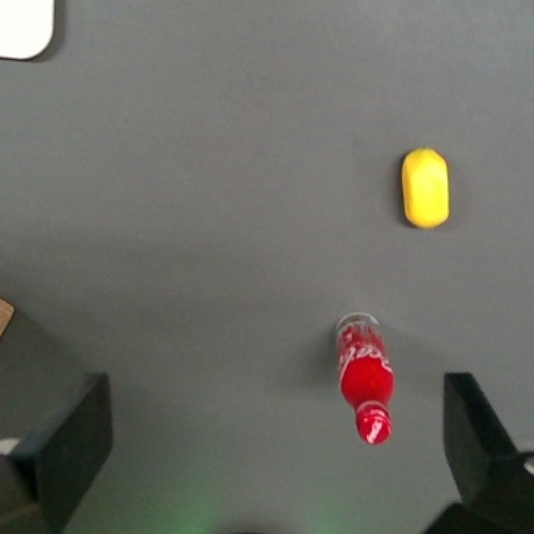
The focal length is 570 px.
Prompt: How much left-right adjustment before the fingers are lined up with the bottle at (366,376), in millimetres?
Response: 62 millimetres right.

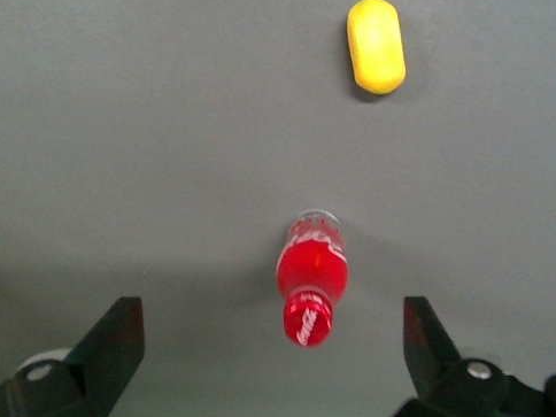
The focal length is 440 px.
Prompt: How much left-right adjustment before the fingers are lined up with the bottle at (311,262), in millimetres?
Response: 19 millimetres right.

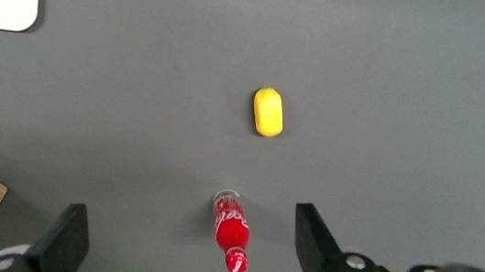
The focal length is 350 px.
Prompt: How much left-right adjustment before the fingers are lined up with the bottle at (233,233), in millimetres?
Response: 41 millimetres right.

